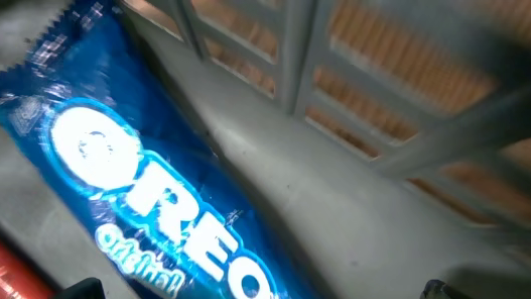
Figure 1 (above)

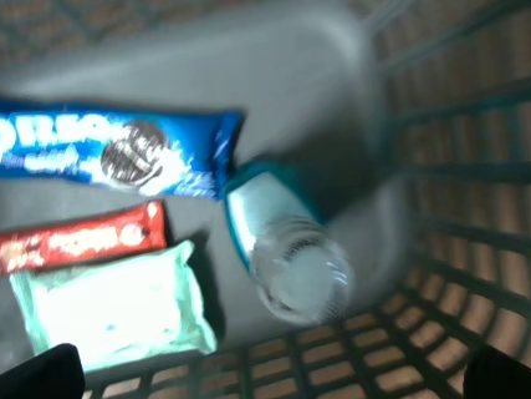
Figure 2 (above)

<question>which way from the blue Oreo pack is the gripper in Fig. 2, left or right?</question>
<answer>right</answer>
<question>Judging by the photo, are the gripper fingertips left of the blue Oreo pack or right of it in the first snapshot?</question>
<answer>right</answer>
